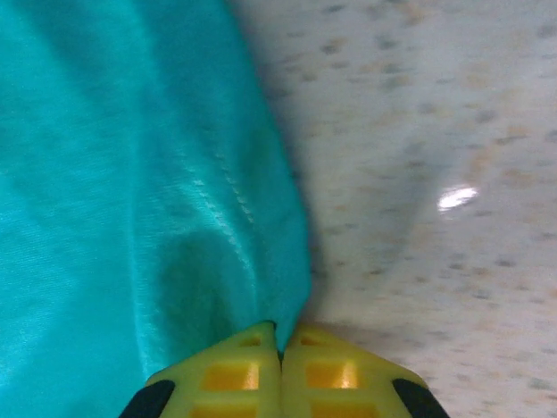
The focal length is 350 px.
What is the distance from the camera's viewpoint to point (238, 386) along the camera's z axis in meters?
0.07

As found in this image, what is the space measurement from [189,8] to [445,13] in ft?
0.16

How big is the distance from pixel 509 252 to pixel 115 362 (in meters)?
0.11

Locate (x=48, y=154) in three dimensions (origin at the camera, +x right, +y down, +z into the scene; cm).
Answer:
(-5.6, -1.3, 8.4)

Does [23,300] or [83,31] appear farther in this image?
[23,300]

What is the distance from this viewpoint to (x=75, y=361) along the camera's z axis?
0.11 meters

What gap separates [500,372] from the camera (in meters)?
0.09

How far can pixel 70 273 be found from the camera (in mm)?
96

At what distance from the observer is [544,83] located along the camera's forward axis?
0.211ft

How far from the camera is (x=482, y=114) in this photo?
0.07m

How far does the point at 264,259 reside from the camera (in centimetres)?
8.2

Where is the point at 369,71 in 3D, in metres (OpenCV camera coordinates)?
(0.018, -0.027, 0.068)

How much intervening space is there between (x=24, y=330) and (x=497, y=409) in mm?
137

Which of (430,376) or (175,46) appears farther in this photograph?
(430,376)

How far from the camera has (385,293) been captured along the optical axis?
85mm

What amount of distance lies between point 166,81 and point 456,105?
5.9cm

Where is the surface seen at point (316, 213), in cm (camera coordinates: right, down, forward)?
(0.9, 0.1, 8.0)

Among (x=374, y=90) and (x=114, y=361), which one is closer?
(x=374, y=90)

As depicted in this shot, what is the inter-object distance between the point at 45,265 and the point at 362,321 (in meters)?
0.09

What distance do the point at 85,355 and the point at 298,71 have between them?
0.339ft

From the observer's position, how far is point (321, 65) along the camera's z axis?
68 mm
